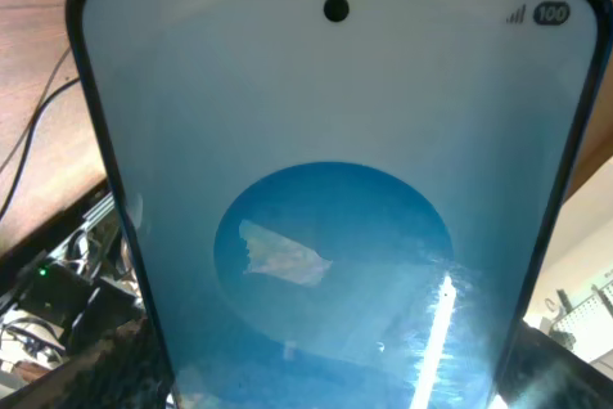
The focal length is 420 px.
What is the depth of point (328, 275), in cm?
8.2
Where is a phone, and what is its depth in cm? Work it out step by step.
Pixel: (339, 106)
Edges: (113, 191), (562, 193)
Apparent size = √((562 − 113)² + (193 − 191)²) = 449 px
Actual size ≈ 7.8 cm
Distance from the camera = focal length × actual size / apparent size = 420 × 7.8 / 449 = 7.3 cm
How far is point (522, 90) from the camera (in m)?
0.064
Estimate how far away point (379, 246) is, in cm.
7.9
